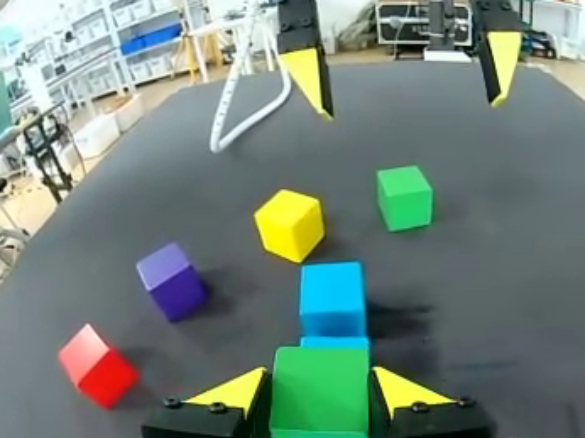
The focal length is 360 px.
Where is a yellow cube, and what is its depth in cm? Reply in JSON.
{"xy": [289, 220], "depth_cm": 21.1}
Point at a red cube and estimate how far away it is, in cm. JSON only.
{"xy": [97, 369], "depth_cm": 14.6}
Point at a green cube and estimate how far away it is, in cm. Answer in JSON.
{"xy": [318, 383], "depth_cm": 9.8}
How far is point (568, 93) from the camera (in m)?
0.407
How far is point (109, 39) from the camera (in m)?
3.479
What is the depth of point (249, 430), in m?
0.077
